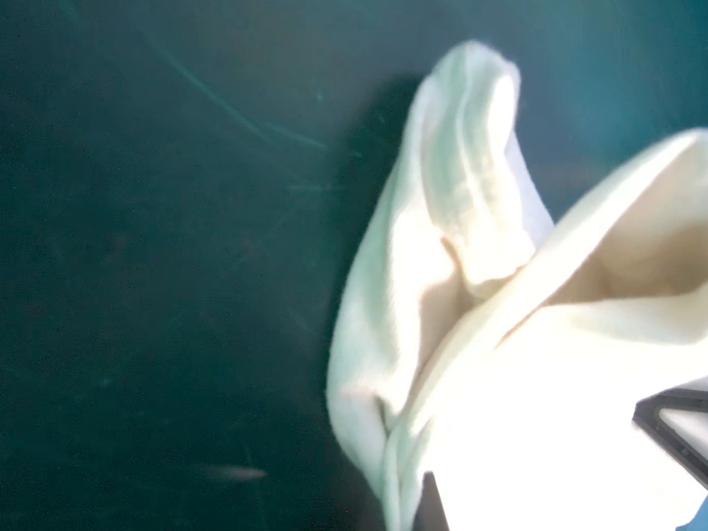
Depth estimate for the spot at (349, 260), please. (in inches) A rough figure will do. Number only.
3

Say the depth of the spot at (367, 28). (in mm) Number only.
72

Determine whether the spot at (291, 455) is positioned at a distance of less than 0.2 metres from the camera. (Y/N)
Y

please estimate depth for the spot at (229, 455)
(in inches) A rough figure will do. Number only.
3

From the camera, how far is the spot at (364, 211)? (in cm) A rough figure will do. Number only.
8

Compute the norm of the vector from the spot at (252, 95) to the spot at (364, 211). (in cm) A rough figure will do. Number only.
3

